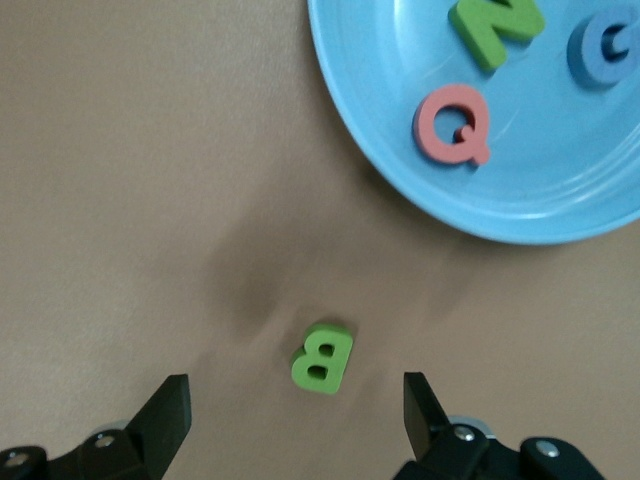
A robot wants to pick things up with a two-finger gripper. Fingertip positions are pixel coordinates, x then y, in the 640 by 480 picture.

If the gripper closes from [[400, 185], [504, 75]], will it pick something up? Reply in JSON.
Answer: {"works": false, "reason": "blocked"}

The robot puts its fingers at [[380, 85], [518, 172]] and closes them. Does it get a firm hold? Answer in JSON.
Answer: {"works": true}

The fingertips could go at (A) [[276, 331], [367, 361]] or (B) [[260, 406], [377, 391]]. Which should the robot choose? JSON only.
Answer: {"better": "A", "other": "slips"}

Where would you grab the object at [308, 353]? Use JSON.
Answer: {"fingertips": [[272, 343], [364, 363]]}

